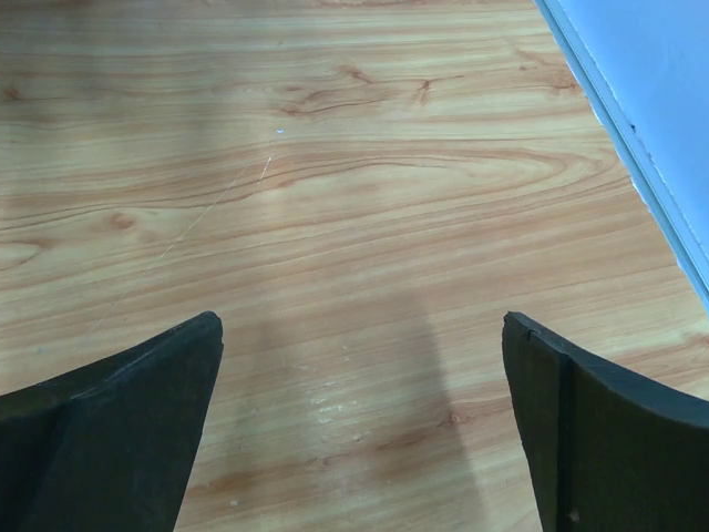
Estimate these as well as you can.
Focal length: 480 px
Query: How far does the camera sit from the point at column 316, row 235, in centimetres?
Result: 21.5 cm
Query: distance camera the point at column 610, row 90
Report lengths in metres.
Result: 0.349 m
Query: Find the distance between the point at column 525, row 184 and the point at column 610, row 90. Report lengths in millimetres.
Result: 174 mm
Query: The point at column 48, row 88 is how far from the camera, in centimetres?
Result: 22.5 cm
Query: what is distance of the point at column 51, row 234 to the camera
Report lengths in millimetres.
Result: 197 mm
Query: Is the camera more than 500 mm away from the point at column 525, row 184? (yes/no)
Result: no
